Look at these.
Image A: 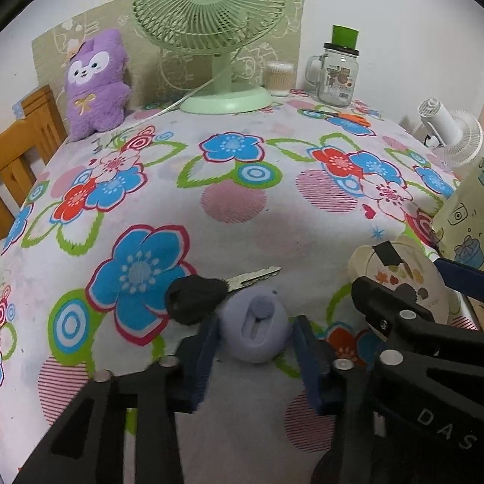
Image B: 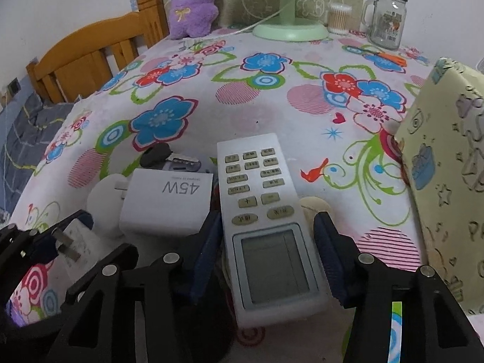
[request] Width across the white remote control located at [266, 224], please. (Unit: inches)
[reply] 1.7 in
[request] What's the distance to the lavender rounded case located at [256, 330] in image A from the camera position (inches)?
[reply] 4.5 in
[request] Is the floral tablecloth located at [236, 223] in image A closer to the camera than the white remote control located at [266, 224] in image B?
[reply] no
